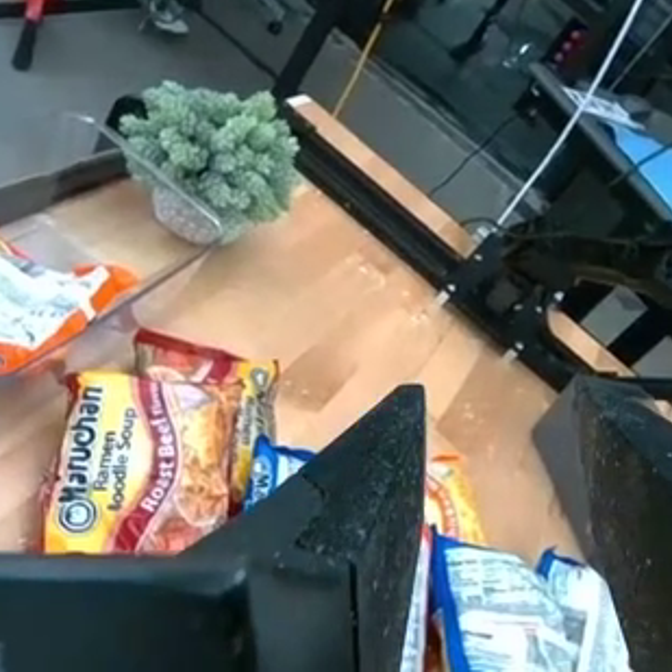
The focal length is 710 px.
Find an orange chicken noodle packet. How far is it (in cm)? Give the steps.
Location: (135, 494)
Opposite edges: (57, 459), (226, 476)
Apparent size = √((226 - 57)² + (476 - 459)²) = 170 px
True size ≈ 10.0 cm
Depth = focal length · true size / apparent size = 710 · 10.0 / 170 = 41.8 cm
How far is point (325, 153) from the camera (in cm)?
90.3
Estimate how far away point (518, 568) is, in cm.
53.4
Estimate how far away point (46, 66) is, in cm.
209.4
